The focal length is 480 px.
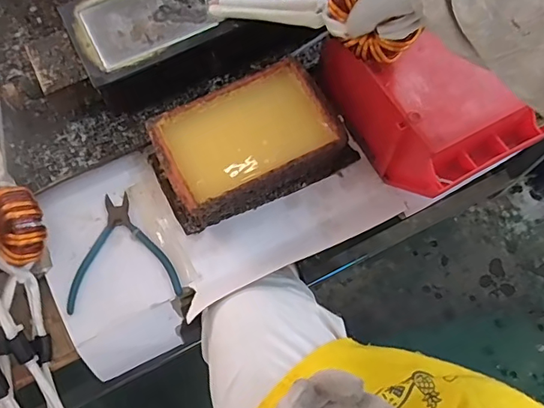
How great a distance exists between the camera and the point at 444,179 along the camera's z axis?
20.35 inches

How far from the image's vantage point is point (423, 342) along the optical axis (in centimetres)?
132.4

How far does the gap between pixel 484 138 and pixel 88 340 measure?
1.604 feet

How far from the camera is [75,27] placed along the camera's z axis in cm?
58.6

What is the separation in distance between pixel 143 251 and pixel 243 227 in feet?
0.39

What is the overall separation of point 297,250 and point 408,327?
90.6cm

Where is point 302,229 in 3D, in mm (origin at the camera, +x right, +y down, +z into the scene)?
(36, 30, 566)

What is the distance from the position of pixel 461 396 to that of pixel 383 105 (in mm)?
304

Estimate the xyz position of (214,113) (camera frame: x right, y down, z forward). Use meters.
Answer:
(-0.068, -0.107, 0.565)

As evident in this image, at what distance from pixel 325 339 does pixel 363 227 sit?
0.14 meters

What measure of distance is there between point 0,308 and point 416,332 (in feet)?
3.61

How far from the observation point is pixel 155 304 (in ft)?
1.78

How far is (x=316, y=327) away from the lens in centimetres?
50.7

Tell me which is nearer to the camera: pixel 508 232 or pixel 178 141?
pixel 178 141

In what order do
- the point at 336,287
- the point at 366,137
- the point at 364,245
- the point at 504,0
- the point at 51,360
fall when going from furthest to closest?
the point at 336,287
the point at 364,245
the point at 366,137
the point at 51,360
the point at 504,0

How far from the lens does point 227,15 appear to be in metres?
0.58

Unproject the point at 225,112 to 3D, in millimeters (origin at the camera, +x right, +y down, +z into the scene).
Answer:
(-56, -109, 567)

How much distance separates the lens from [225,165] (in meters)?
0.55

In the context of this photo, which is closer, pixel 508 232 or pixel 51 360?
pixel 51 360

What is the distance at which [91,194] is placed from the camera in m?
0.58

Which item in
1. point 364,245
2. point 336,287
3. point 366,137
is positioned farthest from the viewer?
point 336,287

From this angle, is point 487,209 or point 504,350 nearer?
point 504,350

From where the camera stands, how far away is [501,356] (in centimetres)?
130.4
